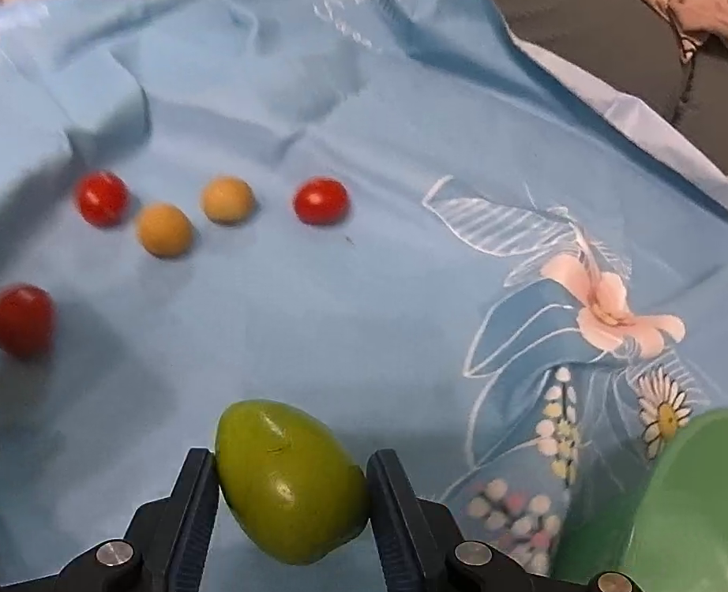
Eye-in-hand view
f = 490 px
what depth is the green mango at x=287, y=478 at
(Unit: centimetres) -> The green mango at x=287, y=478 sits about 9.9 cm away.
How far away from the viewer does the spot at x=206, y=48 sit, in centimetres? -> Looks like 37.0 cm.
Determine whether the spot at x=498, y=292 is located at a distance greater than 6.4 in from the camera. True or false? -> True
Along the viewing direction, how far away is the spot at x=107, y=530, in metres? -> It's roughly 0.139 m from the lens.
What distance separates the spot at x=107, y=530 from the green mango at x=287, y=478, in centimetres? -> The distance is about 9.3 cm.
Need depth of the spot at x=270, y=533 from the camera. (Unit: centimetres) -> Estimated at 9.7 cm.
